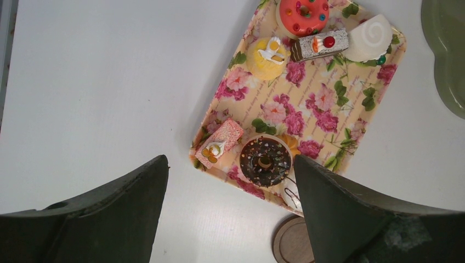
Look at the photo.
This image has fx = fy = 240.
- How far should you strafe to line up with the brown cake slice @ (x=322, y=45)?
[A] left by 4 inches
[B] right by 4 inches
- B
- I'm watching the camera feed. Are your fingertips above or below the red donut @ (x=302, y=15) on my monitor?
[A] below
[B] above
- A
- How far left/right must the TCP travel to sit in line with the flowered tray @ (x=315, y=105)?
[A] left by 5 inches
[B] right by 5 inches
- B
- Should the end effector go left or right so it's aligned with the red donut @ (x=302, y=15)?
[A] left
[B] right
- B
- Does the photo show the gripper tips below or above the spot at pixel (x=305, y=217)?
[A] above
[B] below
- A
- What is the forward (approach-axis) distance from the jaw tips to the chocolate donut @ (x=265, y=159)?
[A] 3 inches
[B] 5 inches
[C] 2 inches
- A
